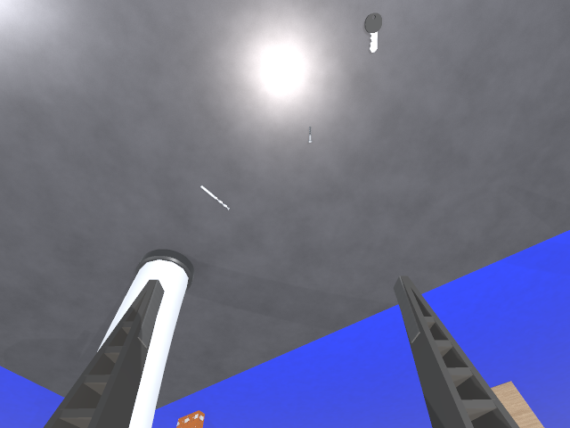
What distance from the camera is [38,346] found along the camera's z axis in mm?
580

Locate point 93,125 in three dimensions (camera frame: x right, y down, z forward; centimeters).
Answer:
(-24.2, -11.2, 37.2)

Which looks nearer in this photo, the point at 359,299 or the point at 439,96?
the point at 439,96

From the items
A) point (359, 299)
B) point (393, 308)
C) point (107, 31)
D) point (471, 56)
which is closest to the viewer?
point (107, 31)

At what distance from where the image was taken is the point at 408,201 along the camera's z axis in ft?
1.487

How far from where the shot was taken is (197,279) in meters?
0.512

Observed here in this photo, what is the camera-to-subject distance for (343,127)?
0.390 m

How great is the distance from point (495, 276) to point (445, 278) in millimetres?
1637

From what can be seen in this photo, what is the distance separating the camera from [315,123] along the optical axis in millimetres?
385

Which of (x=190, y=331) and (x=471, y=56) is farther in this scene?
(x=190, y=331)

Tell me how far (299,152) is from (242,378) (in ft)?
7.469

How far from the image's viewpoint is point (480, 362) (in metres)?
2.282

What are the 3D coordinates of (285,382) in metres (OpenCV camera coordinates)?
(0.003, 1.308, 2.285)

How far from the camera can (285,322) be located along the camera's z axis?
58.1cm

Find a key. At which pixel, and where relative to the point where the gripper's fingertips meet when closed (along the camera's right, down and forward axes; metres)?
[373, 28], offset (0.102, -0.237, 0.208)

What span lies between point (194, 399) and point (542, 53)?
2.776m

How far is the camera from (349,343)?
81.73 inches

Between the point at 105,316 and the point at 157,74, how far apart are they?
447 millimetres
